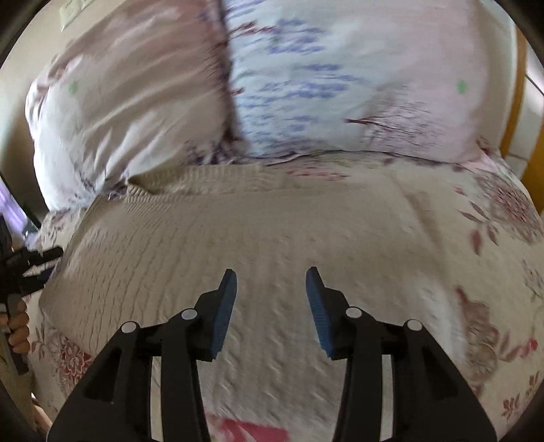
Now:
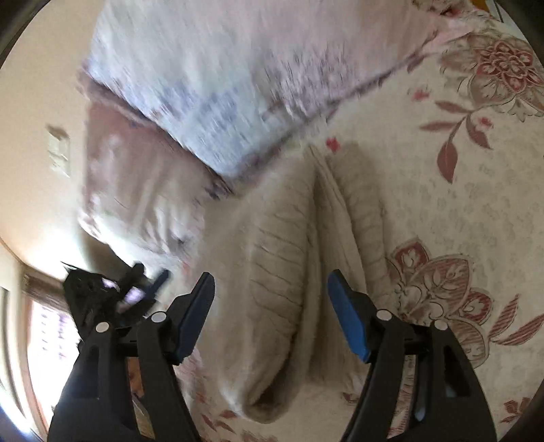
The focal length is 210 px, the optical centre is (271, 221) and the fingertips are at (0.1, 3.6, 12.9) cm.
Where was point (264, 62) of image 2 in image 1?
[396, 86]
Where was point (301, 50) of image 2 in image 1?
[422, 104]
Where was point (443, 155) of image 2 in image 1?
[473, 236]
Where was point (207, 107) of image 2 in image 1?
[316, 68]
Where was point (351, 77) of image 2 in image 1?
[424, 148]
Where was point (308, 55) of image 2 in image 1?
[422, 111]
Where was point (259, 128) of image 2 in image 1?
[336, 123]
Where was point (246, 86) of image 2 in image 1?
[368, 88]
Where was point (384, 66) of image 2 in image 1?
[444, 157]
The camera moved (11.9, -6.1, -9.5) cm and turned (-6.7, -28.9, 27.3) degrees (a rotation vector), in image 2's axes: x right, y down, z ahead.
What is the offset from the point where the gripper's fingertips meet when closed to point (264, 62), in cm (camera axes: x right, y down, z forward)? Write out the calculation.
Same point in image 1: (396, 86)
Lens distortion: too large to triangulate
Depth ≈ 17.5 cm
Right of the camera ≈ -0.8 cm
Down from the camera ≈ -16.8 cm
Offset = (right, down, depth) − fingertips = (-0.8, -16.8, 17.5) − (0.1, 3.6, 12.9) = (-0.9, -20.4, 4.6) cm
Between the fingers? no
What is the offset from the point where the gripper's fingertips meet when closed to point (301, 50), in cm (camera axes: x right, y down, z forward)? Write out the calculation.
Same point in image 1: (422, 104)
Lens distortion: too large to triangulate
Depth ≈ 16.0 cm
Right of the camera ≈ 3.0 cm
Down from the camera ≈ -17.4 cm
Offset = (right, down, depth) − fingertips = (3.0, -17.4, 16.0) − (0.1, 3.6, 12.9) = (2.9, -21.0, 3.1) cm
Between the fingers? no
